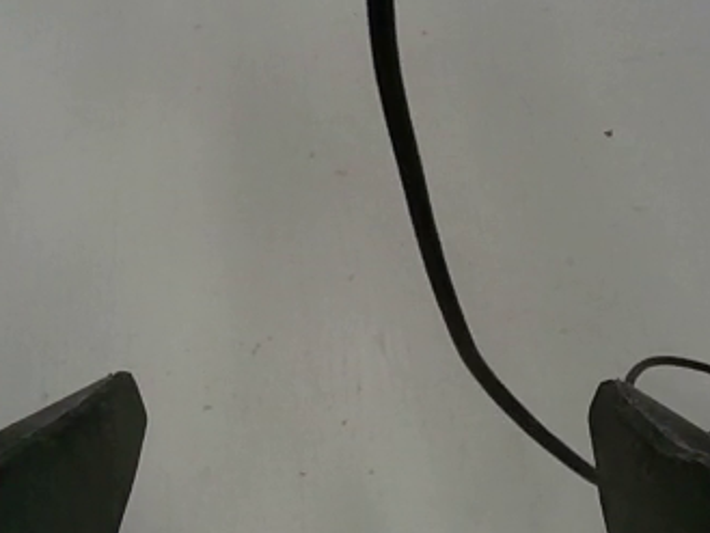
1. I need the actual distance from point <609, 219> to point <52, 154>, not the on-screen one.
280 mm
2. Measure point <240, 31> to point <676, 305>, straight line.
289 mm
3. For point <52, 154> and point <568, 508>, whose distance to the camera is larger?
point <52, 154>
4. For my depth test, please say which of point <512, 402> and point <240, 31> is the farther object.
point <240, 31>
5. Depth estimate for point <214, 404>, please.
347 mm
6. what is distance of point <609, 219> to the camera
415 mm
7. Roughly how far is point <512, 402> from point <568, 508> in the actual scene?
50 mm
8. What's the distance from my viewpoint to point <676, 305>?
383 mm
